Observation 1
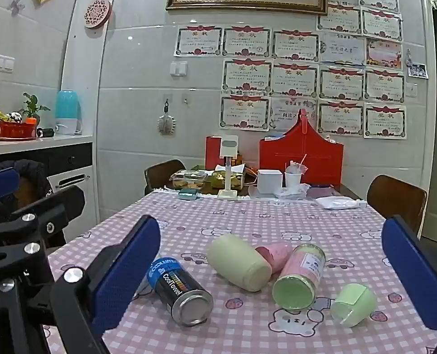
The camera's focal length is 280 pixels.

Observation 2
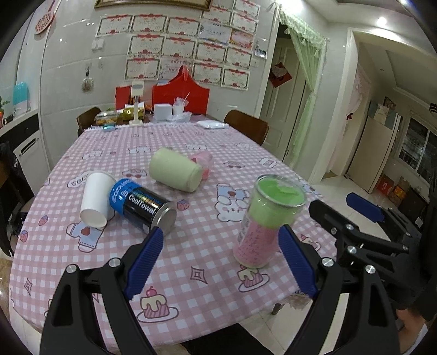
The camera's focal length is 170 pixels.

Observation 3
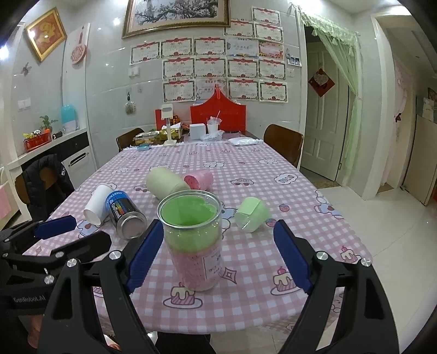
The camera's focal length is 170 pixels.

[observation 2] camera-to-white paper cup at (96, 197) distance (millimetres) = 224
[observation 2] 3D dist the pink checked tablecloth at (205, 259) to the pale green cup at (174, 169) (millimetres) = 185
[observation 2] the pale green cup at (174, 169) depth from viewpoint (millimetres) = 333
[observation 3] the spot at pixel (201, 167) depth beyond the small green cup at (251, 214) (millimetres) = 323
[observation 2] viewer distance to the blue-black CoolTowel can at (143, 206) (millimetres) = 226
